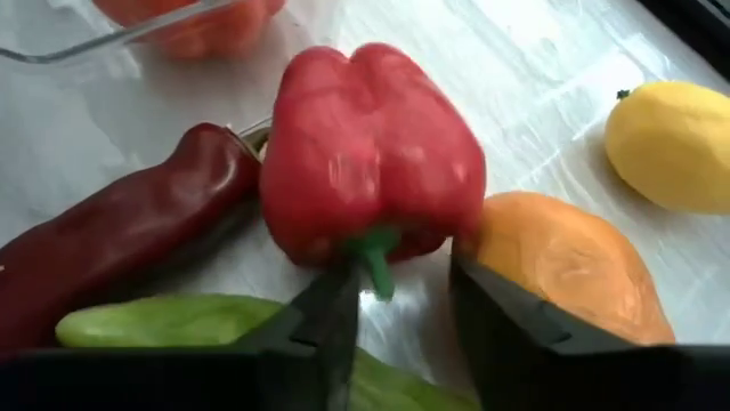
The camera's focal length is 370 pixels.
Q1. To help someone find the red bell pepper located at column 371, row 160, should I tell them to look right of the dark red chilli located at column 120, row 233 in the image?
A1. Yes.

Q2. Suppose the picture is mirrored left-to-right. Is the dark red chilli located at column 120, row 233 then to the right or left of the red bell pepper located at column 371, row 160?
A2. Right.

